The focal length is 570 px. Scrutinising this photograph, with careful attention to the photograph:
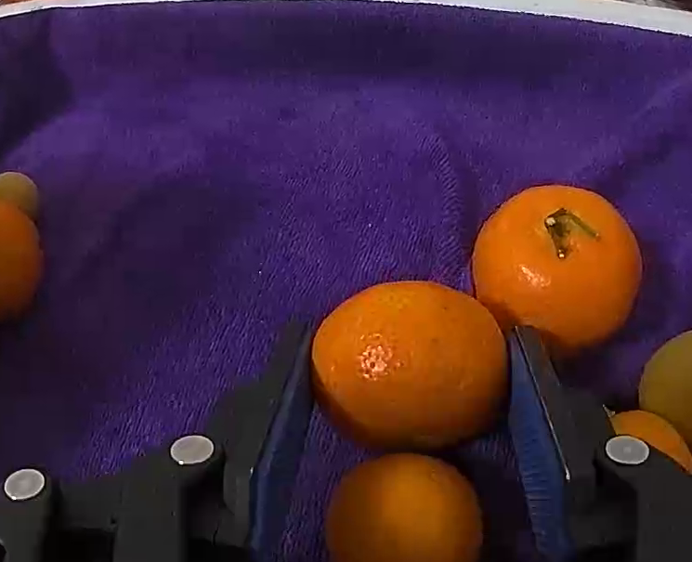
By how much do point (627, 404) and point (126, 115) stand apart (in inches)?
8.77

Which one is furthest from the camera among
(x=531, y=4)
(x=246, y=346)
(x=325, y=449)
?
(x=531, y=4)

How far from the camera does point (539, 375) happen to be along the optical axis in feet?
0.319

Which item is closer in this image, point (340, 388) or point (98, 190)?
point (340, 388)

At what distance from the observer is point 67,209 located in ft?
0.659

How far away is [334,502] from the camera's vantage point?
10.6cm

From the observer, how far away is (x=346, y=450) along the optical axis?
0.134 metres

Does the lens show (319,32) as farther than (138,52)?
No

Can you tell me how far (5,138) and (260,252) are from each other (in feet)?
0.514

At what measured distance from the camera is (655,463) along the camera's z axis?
73 millimetres

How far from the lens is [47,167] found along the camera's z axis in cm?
22.0

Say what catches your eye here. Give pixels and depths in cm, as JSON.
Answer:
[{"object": "purple towel", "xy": [362, 123], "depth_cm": 20.6}, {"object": "orange", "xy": [409, 364], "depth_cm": 10.3}]

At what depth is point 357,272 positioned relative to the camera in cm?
16.7

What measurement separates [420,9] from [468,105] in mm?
42

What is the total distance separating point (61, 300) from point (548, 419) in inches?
6.09

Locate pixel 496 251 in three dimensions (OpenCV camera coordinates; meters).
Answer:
(0.035, -0.007, 0.130)

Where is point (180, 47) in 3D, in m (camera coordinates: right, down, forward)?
(-0.077, -0.101, 0.234)

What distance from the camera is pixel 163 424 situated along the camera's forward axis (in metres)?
0.145
